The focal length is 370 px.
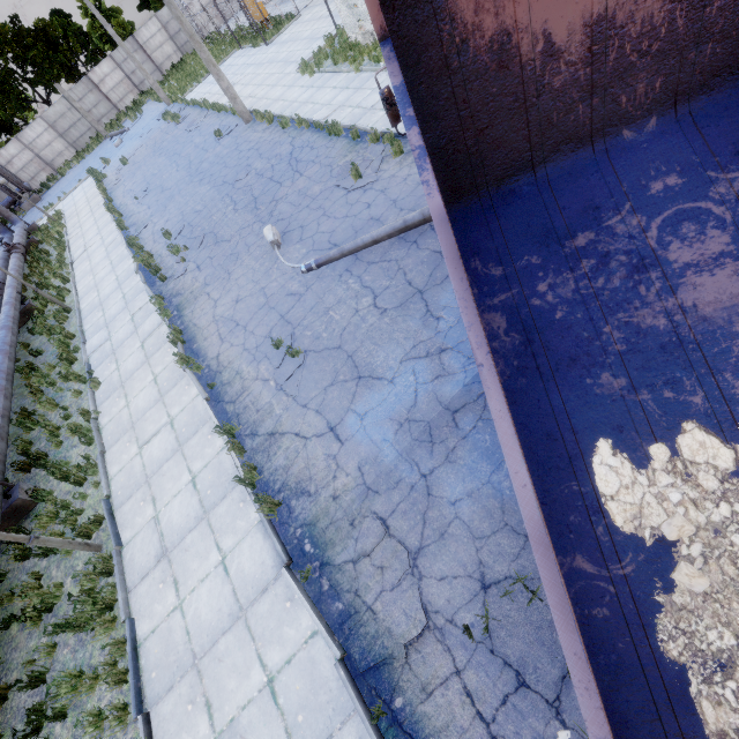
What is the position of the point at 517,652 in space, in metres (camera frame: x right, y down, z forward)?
(1.64, 3.13, 4.07)

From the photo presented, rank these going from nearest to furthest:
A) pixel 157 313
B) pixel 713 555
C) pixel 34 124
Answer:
1. pixel 713 555
2. pixel 157 313
3. pixel 34 124

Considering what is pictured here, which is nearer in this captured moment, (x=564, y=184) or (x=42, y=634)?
(x=564, y=184)

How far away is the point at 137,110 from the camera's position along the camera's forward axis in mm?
34719

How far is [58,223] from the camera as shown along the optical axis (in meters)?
23.8

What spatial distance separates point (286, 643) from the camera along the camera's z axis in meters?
5.25

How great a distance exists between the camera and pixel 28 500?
31.0 ft

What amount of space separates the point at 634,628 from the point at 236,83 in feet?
100

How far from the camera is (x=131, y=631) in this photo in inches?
250

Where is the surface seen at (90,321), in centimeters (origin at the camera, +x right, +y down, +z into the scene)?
(-1075, -185, 1424)

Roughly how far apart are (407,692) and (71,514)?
8.43m

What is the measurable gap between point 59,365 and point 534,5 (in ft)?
55.0

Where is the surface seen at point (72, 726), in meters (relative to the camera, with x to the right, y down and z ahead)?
(-4.86, 5.84, 6.04)

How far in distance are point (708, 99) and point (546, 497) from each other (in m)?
3.04

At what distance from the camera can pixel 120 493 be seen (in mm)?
8422

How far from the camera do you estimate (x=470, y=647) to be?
4340 millimetres

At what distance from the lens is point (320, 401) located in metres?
7.23

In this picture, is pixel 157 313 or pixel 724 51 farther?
pixel 157 313

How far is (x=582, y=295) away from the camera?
273 centimetres

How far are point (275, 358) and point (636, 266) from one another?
277 inches

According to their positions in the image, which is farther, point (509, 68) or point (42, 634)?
point (42, 634)

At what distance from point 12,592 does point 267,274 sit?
29.5ft

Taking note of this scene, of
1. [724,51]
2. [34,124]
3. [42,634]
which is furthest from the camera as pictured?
[34,124]
